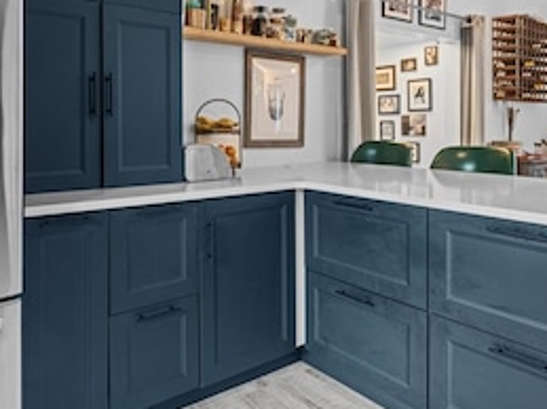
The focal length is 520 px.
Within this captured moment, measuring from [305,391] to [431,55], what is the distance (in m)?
3.73

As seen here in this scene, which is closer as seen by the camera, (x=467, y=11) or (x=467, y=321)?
(x=467, y=321)

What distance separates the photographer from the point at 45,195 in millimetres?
1950

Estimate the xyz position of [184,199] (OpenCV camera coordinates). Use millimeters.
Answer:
(-375, -36, 2076)

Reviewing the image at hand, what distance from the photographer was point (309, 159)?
3717 mm

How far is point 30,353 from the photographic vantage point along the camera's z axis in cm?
175

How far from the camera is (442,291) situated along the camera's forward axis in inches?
81.6

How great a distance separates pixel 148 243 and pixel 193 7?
1.38 m

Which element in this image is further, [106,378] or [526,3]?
[526,3]

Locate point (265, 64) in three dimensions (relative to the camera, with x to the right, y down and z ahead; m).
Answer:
(-0.07, -0.92, 3.24)

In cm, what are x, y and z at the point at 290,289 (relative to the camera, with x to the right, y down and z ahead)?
(5, 39, 261)

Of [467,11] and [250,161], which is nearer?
[250,161]

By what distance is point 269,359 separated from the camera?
8.45 ft

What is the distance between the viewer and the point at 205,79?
2955 mm

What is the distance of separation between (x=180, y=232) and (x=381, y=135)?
3.52 m

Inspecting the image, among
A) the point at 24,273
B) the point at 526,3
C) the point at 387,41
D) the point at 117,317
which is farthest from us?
the point at 526,3

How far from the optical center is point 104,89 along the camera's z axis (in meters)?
2.13

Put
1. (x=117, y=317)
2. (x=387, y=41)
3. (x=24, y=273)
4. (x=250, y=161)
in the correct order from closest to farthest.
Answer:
(x=24, y=273) < (x=117, y=317) < (x=250, y=161) < (x=387, y=41)

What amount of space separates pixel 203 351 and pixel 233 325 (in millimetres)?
176

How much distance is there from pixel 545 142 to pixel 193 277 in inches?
224

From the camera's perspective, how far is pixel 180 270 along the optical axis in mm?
2142

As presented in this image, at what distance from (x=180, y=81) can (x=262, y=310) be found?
1.15 m

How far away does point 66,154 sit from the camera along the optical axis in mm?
2046
